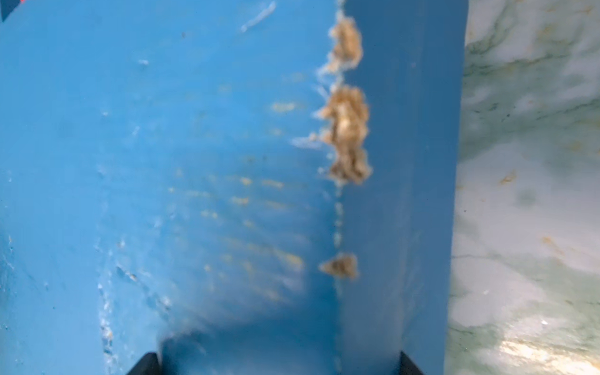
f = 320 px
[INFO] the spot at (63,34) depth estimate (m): 0.099
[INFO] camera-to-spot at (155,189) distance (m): 0.076
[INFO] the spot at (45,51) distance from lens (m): 0.111
